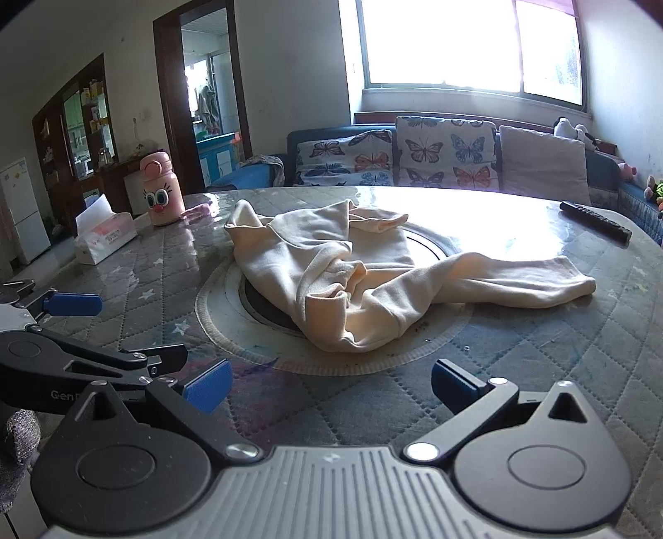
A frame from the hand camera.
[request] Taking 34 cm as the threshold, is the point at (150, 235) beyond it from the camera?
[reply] yes
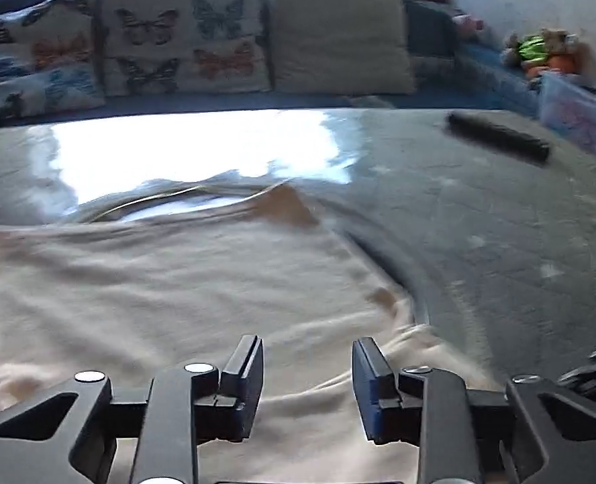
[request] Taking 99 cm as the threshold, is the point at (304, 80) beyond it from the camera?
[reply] yes
